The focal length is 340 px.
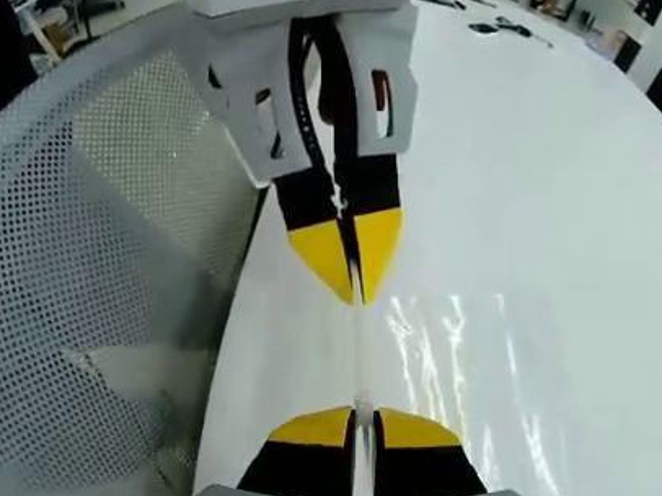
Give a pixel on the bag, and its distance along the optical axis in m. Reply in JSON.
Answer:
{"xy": [467, 333], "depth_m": 0.223}

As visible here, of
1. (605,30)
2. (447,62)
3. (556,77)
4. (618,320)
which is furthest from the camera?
(605,30)

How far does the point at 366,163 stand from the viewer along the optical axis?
138 millimetres

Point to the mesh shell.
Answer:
(51, 314)

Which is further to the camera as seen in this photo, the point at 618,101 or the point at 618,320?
the point at 618,101

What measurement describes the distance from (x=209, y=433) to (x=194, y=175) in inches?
6.86

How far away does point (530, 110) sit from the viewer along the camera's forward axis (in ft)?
1.44

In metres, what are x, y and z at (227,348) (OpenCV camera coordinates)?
(-0.065, 0.062, 0.200)

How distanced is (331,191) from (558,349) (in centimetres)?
22.3

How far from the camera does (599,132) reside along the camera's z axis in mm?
462

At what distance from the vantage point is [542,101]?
1.558ft

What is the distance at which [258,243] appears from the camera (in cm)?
24.5

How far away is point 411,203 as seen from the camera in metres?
0.29

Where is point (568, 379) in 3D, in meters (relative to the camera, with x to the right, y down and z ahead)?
(0.181, 0.104, 0.206)

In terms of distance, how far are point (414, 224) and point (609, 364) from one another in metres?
0.22

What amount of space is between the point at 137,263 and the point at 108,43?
142 millimetres

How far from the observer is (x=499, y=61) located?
55.2 cm

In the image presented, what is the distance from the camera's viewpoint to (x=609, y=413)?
0.19 meters

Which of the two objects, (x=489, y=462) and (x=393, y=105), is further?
(x=489, y=462)
